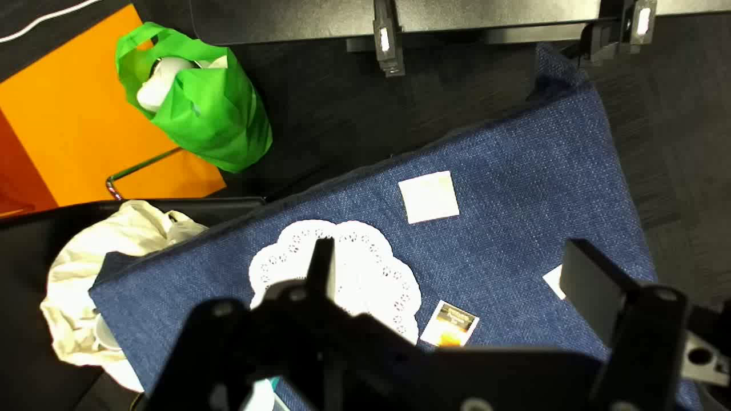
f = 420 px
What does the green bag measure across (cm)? Around 26.1 centimetres.
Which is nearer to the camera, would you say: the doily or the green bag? The doily.
